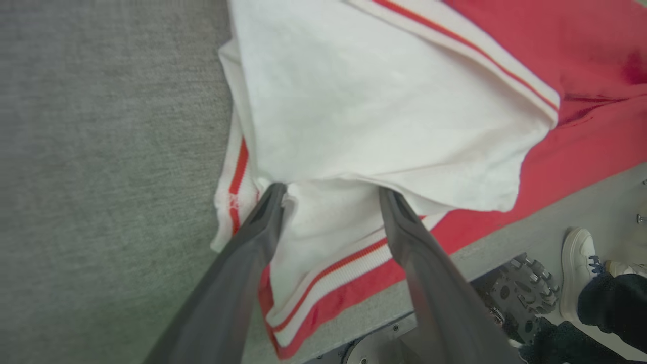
Depth-wise, which is further back, the white sleeve near (384, 101) or pixel (186, 319)?
=> the white sleeve near (384, 101)
Depth-wise, which is further back, pixel (360, 252) or pixel (233, 79)?
=> pixel (360, 252)
Depth-wise, which is further back, pixel (113, 43) or pixel (456, 257)?
=> pixel (456, 257)
I need to know: is pixel (342, 120) over 200mm from the camera? (yes/no)
=> no
How far from the white sleeve near (384, 101) is pixel (186, 319) in mm?
=> approximately 96mm
Say how far pixel (113, 43) is from pixel (456, 257). Report lengths in mm.
=> approximately 189mm
